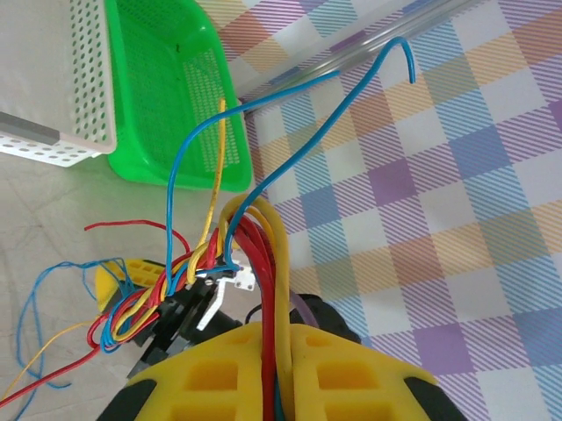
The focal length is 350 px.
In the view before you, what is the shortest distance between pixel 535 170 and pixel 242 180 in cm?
53.8

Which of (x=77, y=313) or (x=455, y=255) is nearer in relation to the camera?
(x=77, y=313)

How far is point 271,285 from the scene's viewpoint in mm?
78

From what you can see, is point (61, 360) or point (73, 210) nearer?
point (61, 360)

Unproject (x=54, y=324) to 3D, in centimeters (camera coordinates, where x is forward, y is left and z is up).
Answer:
(35.7, 23.2, -11.8)

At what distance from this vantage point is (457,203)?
687mm

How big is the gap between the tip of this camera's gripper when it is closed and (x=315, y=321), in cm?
18.6

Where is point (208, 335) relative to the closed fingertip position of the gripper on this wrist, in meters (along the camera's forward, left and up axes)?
(0.195, 0.057, -0.069)

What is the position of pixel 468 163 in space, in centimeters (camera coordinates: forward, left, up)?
(69.0, -38.8, 9.7)

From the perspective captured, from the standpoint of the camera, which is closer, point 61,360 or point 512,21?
point 61,360

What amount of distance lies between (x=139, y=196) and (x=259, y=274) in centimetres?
47.5

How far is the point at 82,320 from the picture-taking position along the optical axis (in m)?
0.384

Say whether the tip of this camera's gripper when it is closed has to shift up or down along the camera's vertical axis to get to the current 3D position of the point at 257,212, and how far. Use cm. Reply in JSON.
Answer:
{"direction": "up", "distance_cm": 3.5}

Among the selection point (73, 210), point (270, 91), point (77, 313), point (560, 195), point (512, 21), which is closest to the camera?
point (77, 313)

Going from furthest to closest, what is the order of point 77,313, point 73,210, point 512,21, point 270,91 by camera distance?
point 270,91 → point 512,21 → point 73,210 → point 77,313

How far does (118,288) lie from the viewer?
11.02 inches

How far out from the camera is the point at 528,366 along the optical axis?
590 mm

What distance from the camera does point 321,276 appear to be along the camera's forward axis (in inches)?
31.46

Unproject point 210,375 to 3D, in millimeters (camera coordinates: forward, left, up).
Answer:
(71, 14, -34)

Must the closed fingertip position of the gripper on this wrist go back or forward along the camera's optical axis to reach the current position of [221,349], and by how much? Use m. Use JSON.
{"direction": "back", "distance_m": 0.018}

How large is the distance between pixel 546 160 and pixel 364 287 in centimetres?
41.6

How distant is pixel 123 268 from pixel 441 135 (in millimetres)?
676

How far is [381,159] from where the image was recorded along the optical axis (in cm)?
78.0

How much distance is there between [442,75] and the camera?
74.4 cm

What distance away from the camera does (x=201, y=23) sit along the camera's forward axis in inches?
25.74

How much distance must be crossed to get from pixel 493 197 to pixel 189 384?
73.7 cm

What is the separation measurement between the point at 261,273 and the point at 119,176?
0.467 meters
